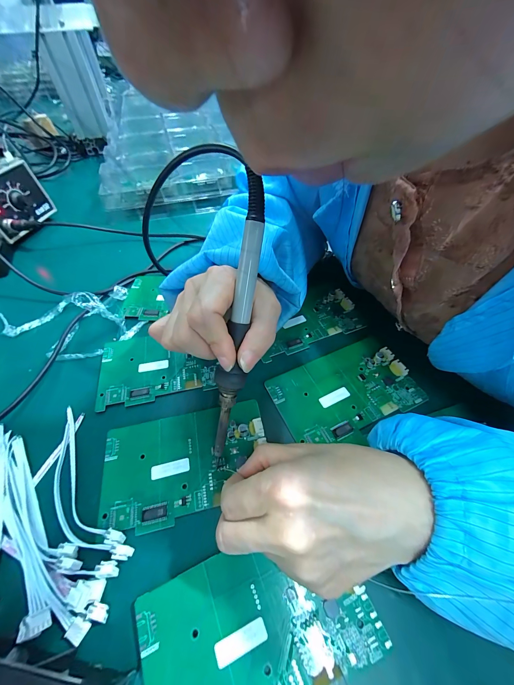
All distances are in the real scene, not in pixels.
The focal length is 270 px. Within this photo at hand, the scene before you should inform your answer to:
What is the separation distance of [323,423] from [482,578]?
5.01 inches

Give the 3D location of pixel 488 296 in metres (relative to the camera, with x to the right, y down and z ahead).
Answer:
(0.132, -0.026, 0.154)

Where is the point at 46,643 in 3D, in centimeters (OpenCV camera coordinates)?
(-12.3, 17.6, 15.7)

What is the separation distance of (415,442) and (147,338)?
26.6cm

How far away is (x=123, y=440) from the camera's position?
230mm

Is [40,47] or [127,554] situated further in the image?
[40,47]

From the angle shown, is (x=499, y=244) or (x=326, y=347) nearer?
(x=499, y=244)

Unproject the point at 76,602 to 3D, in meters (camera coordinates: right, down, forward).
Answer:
(-0.104, 0.149, 0.154)

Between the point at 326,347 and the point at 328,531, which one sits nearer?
the point at 328,531

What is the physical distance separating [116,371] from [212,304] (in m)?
0.170

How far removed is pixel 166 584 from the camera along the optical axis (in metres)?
0.169

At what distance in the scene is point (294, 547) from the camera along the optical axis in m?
0.127

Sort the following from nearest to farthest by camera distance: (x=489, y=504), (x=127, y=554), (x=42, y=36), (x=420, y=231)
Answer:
(x=489, y=504), (x=420, y=231), (x=127, y=554), (x=42, y=36)

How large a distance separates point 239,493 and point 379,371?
187 millimetres

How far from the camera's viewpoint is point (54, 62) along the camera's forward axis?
567 millimetres

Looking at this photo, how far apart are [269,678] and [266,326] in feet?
0.646

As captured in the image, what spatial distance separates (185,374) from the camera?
0.898ft

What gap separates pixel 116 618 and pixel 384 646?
158mm

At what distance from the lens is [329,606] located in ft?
0.535

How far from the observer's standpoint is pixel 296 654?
15.2 cm

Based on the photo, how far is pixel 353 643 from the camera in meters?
0.154

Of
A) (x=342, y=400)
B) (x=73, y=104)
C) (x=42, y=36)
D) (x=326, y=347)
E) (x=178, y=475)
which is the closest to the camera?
(x=178, y=475)

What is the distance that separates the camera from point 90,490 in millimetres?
207
